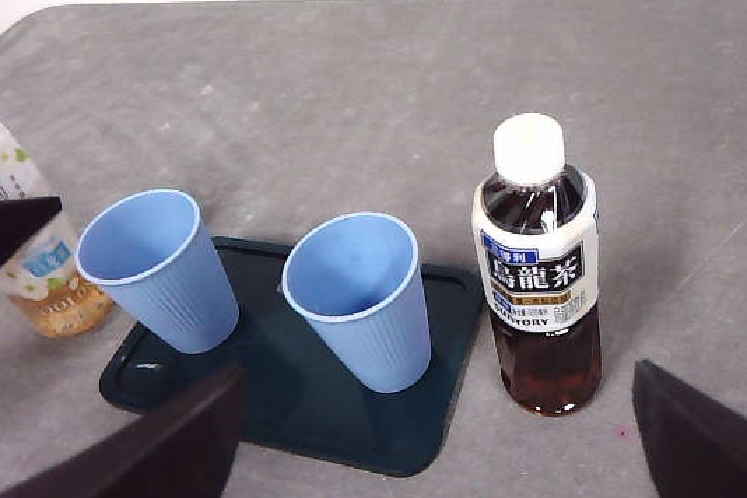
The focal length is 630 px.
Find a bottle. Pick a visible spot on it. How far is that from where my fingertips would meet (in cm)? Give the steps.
Where the fingertips would meet: at (444, 383), depth ~ 12.3 cm
Bottle: at (535, 218), depth ~ 28.1 cm
Forward = object depth - fingertip depth = 28.1 - 12.3 = 15.8 cm
Right of the fingertips ~ 4.2 cm
Down from the fingertips ~ -3.5 cm
Distance = sqrt(forward**2 + right**2 + down**2) = sqrt(15.8**2 + 4.2**2 + (-3.5)**2) = 16.7 cm
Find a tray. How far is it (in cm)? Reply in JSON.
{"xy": [311, 409], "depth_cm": 42.8}
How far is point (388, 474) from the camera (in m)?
0.392
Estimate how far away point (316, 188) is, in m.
0.579
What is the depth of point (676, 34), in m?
0.641
